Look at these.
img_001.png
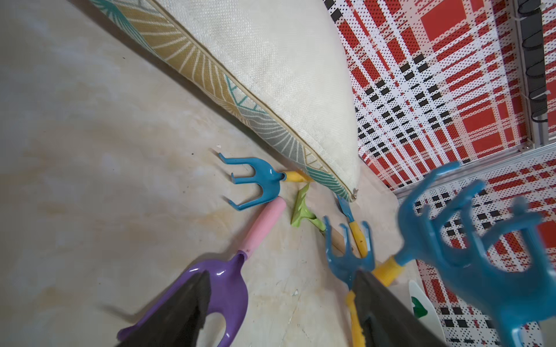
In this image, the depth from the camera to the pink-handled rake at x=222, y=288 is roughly 20 cm.
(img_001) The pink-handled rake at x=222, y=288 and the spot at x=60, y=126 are 20 cm apart.
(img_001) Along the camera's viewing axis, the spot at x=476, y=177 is 75 cm out.
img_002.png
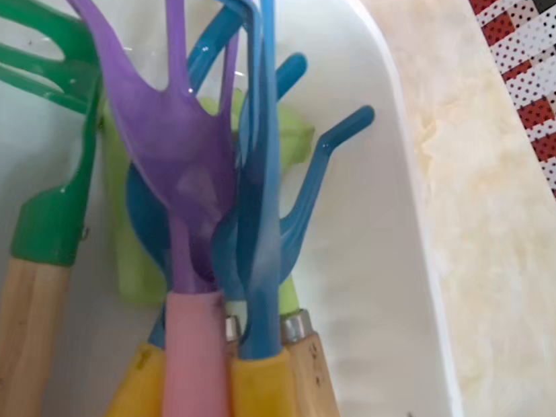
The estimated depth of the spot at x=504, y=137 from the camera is 33 cm.
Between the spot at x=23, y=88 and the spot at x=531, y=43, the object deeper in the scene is the spot at x=531, y=43.
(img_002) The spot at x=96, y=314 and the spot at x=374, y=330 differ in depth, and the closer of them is the spot at x=96, y=314.
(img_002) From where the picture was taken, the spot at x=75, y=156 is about 17 cm away.
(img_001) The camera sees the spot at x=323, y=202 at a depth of 42 cm.
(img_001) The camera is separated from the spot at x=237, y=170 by 28 cm.
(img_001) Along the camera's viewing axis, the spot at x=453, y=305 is 64 cm out.
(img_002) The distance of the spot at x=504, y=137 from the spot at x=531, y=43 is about 12 cm.
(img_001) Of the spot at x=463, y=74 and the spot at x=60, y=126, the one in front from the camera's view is the spot at x=60, y=126.
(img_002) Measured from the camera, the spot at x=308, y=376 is 17 cm away.
